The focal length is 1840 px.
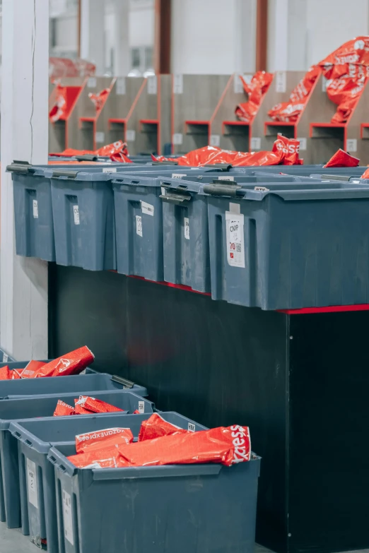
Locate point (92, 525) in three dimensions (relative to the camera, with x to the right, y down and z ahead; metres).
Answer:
(-0.28, 0.76, 5.61)

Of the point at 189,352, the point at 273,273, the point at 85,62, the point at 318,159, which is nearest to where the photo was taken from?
the point at 273,273

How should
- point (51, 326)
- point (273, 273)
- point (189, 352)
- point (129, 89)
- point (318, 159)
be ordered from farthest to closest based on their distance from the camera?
1. point (129, 89)
2. point (318, 159)
3. point (51, 326)
4. point (189, 352)
5. point (273, 273)

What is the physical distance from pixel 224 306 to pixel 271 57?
59.0 feet

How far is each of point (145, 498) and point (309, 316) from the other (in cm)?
90

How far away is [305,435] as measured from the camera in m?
6.19

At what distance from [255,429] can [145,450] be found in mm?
753

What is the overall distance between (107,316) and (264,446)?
2430 millimetres

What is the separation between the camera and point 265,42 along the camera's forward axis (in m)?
24.7

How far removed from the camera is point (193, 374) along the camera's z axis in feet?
24.0

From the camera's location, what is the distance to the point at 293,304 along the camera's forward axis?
5953 millimetres

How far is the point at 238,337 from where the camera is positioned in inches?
264

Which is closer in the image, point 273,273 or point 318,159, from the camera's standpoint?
point 273,273

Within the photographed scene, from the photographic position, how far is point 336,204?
5977 mm

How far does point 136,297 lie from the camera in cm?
817

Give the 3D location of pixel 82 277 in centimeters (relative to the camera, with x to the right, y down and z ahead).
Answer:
(-51, 1, 921)

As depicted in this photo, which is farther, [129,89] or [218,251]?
[129,89]

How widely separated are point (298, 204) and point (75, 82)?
53.2 feet

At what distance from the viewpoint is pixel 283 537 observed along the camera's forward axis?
6.23 m

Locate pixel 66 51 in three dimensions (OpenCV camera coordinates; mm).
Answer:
(-2416, -4587, 37562)

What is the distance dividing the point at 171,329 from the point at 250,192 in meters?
1.82

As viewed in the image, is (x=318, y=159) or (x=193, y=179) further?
(x=318, y=159)

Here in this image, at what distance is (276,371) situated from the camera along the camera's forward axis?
20.5ft
